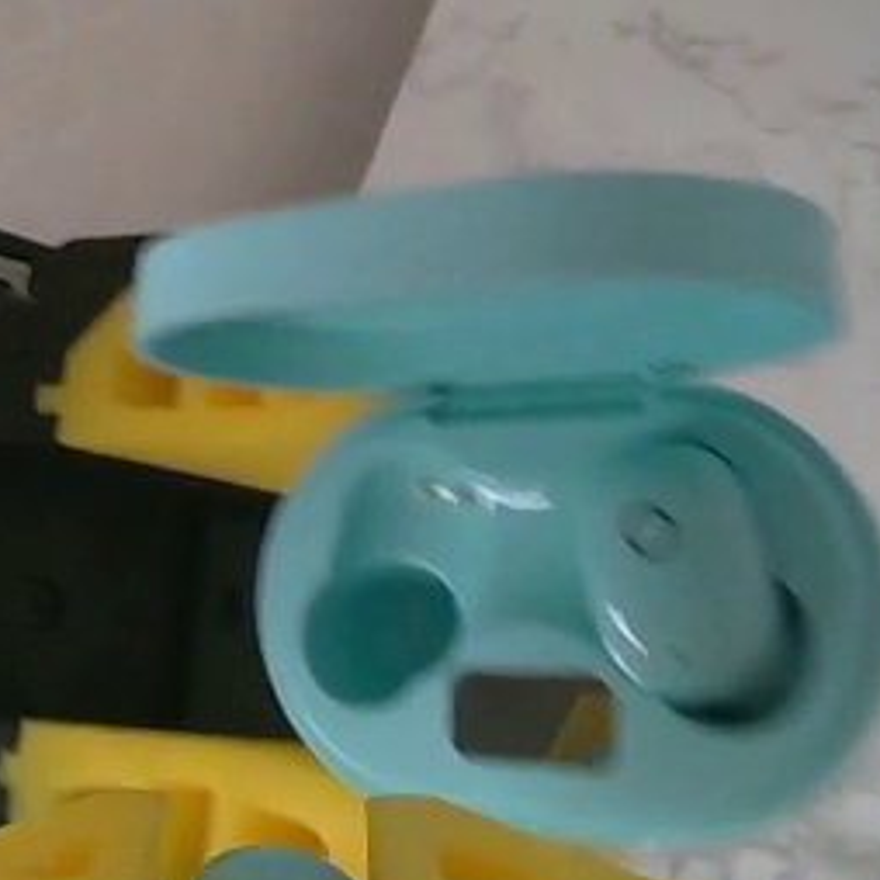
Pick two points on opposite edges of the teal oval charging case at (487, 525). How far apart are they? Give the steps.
Real size: about 5.5 cm
Edges: (262, 564), (836, 465)
Size in pixels = sqrt((836 - 262)^2 + (564 - 465)^2) = 582 px
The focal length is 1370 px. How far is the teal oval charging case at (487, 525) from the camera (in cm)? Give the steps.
Depth = focal length * real size / size in pixels = 1370 * 5.5 / 582 = 12.9 cm
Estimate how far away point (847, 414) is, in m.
0.456
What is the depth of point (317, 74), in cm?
77.6
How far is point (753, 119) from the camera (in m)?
0.523
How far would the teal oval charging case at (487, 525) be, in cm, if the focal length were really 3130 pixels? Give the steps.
Depth = focal length * real size / size in pixels = 3130 * 5.5 / 582 = 29.6 cm
